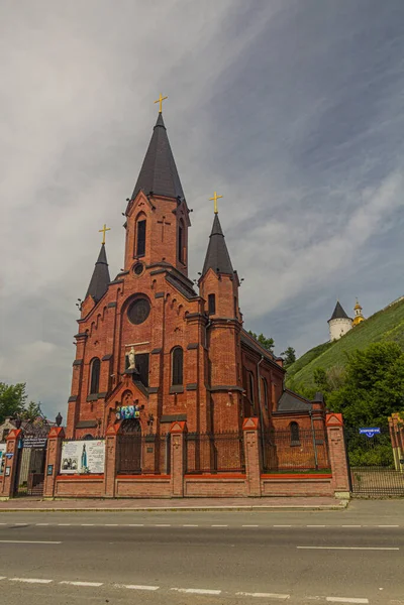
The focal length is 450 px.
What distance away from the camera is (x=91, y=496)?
22672 millimetres

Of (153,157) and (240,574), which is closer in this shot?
(240,574)

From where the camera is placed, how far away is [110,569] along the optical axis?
7789 mm

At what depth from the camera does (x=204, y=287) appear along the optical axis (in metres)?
32.2

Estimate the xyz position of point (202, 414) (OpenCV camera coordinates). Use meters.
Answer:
(0.03, 6.70, 26.50)

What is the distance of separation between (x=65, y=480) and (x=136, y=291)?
45.9 ft

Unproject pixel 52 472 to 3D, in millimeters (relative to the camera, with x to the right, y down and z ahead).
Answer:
(-8026, 9107, 23828)

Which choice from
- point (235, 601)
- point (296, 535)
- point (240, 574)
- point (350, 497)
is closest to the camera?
point (235, 601)

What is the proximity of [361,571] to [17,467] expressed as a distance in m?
23.0

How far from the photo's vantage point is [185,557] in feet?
28.3

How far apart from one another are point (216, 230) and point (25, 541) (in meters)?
26.8

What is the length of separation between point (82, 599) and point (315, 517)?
32.2ft

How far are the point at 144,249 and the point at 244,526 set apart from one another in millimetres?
25287

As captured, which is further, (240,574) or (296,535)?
(296,535)

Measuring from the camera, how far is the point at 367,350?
47.1 m

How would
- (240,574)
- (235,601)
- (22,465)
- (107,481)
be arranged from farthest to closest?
(22,465)
(107,481)
(240,574)
(235,601)

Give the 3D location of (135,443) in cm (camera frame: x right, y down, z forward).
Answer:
(-383, 817, 2581)

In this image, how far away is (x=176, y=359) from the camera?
29.3 metres

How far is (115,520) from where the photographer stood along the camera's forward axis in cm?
1513

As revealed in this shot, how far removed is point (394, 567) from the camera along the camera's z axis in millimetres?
7348

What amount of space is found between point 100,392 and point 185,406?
6.65 m

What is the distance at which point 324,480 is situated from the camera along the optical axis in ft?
62.8
